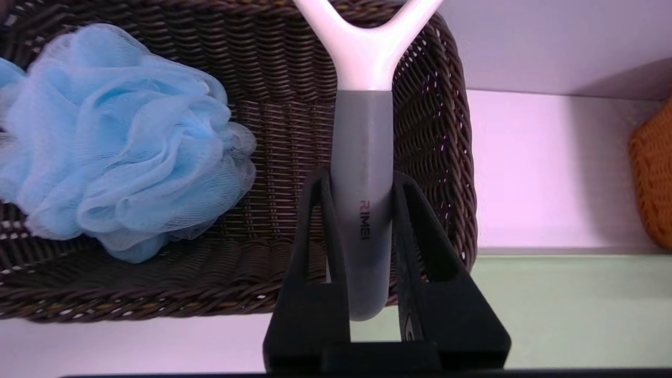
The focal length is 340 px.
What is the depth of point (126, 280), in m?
0.20
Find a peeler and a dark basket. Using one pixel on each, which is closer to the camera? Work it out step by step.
Peeler: at (365, 50), depth ≈ 9.8 cm
Dark basket: at (245, 40), depth ≈ 24.5 cm
Compare the depths: 9.8 < 24.5
Answer: peeler
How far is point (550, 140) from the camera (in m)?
0.34
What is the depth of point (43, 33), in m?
0.22
